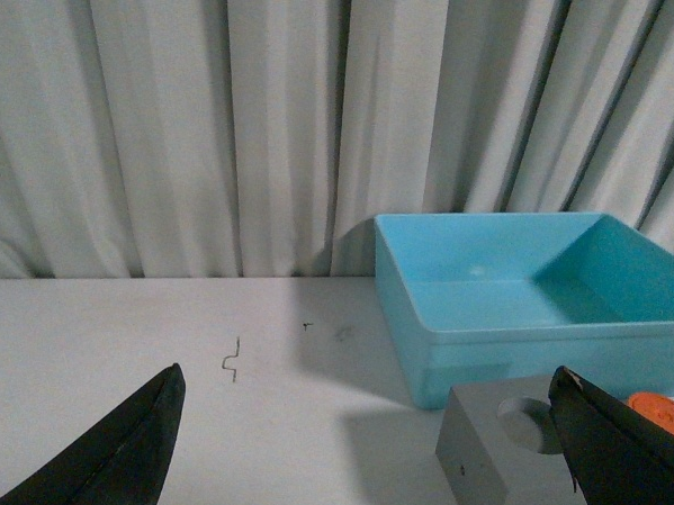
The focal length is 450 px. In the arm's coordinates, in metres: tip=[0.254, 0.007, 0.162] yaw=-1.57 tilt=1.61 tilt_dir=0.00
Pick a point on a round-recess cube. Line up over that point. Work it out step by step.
Round-recess cube: pixel (509, 471)
Where the gripper would land: below the image
Gap right in the image ≈ 0.119 m
Gap up in the image ≈ 0.110 m
Image right, in the arm's axes = (cos(yaw), sin(yaw)) = (cos(-1.57), sin(-1.57)) = (0.001, -1.000)
Image up, in the arm's axes = (-sin(yaw), cos(yaw)) = (1.000, 0.001)
Move = gap right × image right + gap up × image up = 0.119 × (0.001, -1.000) + 0.110 × (1.000, 0.001) = (0.110, -0.119) m
New position = tip + move = (0.254, 0.007) + (0.110, -0.119) = (0.364, -0.112) m
Distance to move = √(0.110² + (-0.119)²) = 0.162 m
Lined up to begin with (within 0.02 m)? 0.162 ≥ 0.02, so no
